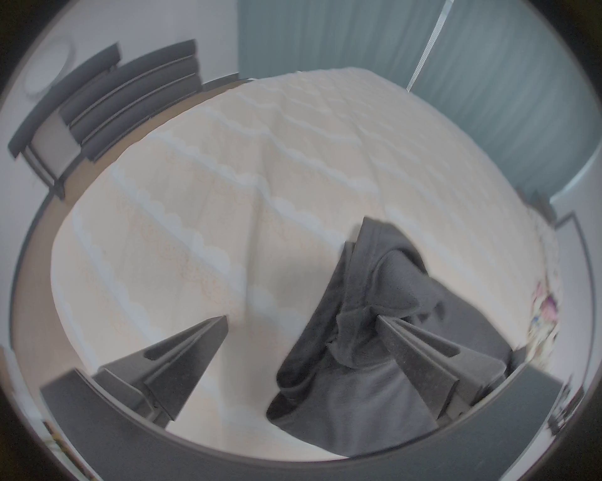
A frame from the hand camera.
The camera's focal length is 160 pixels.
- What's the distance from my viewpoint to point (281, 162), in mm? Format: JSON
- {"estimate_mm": 171}
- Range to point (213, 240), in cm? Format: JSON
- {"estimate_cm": 12.4}
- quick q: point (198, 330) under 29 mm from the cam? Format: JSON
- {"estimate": false}
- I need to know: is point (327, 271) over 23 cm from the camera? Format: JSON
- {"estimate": false}
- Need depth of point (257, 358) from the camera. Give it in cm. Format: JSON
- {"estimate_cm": 9.4}
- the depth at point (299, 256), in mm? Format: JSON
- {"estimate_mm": 130}
